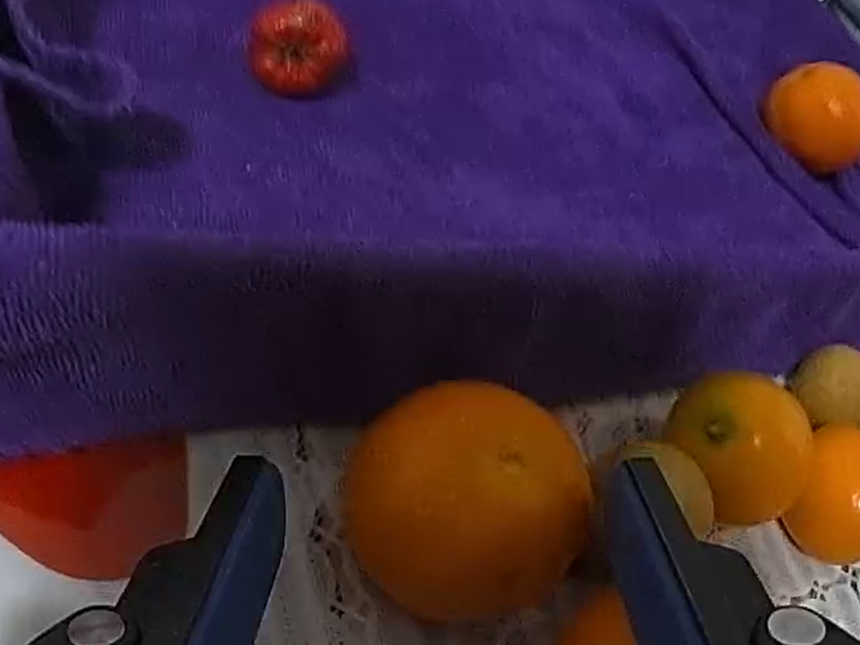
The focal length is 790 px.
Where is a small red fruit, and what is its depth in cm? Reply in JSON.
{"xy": [297, 35], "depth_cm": 17.7}
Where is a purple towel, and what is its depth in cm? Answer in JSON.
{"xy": [97, 238], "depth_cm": 10.3}
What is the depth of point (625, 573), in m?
0.101
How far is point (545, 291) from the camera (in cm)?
13.8
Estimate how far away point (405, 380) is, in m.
0.139
